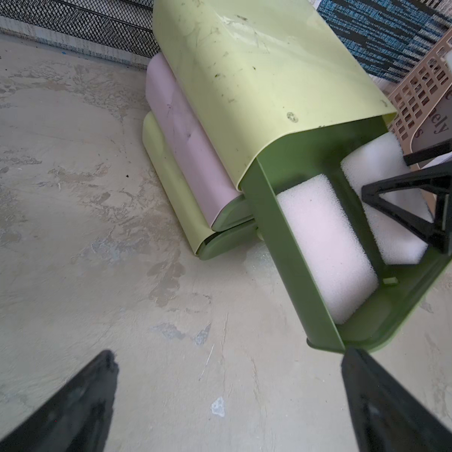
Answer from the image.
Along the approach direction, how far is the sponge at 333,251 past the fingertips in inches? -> approx. 4.8 inches
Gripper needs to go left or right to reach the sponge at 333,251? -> right
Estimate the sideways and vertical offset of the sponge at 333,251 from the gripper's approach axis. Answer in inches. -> right by 3.4 inches and down by 1.3 inches
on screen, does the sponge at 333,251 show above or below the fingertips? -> above
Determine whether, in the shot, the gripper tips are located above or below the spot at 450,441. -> above
